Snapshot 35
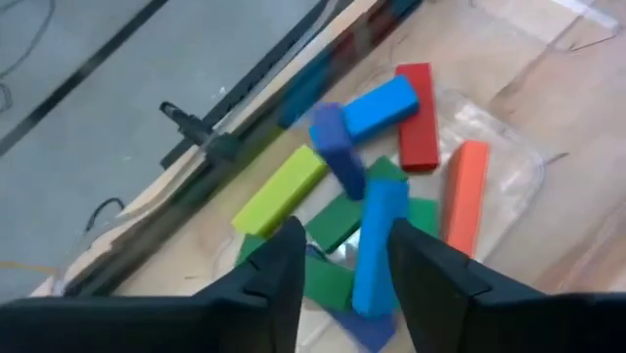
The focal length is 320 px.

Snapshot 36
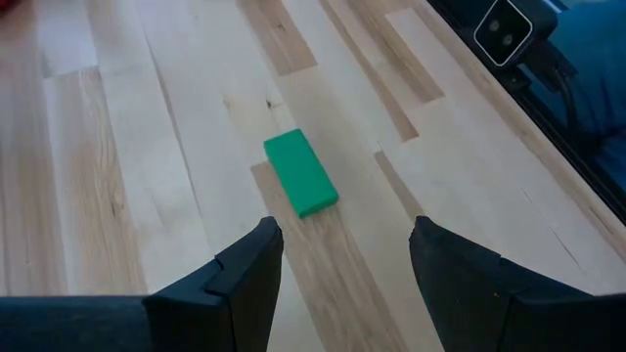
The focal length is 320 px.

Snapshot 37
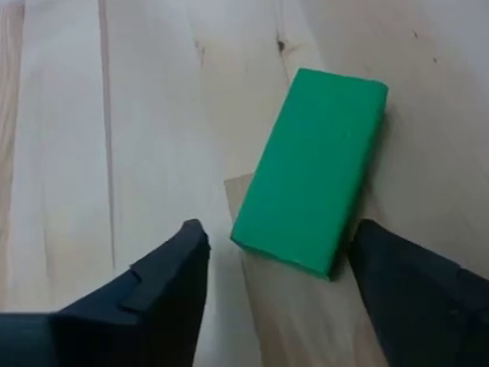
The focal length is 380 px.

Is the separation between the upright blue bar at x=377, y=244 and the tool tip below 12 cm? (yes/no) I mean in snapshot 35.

yes

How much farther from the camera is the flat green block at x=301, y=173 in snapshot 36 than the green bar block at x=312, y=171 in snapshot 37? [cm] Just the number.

11.7

